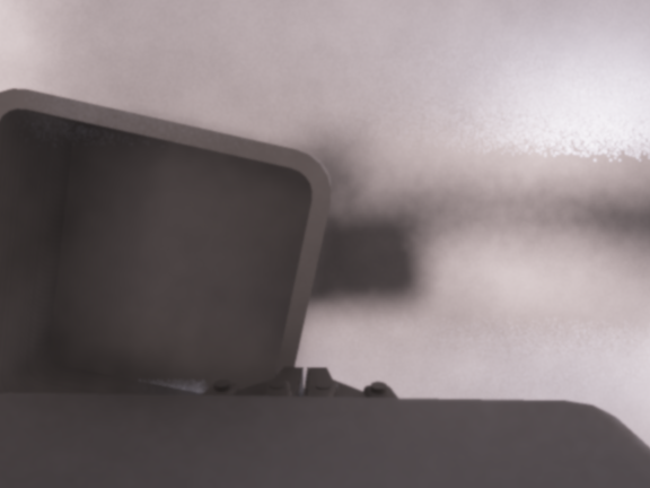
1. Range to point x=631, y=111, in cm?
17.8 centimetres.
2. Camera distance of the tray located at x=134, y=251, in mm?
186 millimetres.
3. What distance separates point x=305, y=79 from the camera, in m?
0.178 metres.
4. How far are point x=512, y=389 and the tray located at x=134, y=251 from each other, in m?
0.163 metres.
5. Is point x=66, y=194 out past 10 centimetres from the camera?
Yes.
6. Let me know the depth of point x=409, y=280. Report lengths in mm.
190 millimetres.
